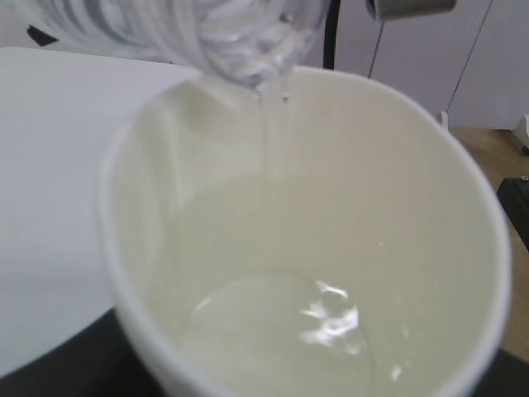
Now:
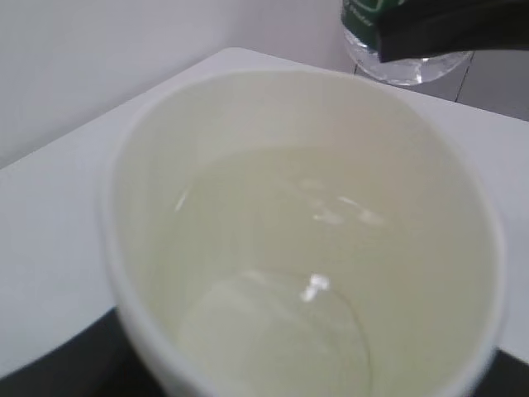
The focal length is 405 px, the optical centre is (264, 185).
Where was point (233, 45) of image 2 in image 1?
[3, 45]
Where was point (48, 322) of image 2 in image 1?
out of view
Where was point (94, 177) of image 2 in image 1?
out of view
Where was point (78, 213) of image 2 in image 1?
out of view
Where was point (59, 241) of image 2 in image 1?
out of view
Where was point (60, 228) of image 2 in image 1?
out of view
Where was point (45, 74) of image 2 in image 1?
out of view
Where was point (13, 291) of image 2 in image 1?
out of view
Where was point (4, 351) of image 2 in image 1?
out of view
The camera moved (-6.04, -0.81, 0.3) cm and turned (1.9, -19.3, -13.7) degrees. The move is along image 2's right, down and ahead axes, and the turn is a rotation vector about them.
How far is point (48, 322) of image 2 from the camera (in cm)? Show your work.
Match in image 1: out of view, so can't triangulate
Depth by eye ≈ 30.5 cm
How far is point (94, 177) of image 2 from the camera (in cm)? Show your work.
Match in image 1: out of view, so can't triangulate
Depth by eye ≈ 44.0 cm
